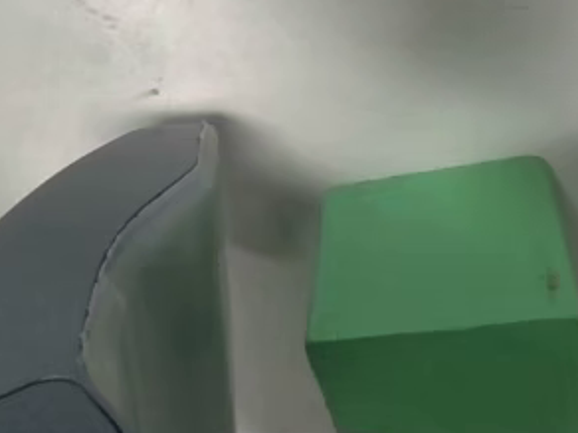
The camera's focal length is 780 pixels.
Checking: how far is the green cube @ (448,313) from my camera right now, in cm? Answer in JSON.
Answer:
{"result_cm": 11.3}
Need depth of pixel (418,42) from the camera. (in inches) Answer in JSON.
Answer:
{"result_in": 5.1}
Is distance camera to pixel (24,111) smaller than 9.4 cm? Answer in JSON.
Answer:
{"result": false}
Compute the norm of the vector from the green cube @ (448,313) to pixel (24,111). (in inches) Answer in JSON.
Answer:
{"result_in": 3.4}
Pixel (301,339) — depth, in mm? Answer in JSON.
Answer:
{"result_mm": 177}
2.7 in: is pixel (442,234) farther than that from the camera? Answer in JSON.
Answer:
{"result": true}
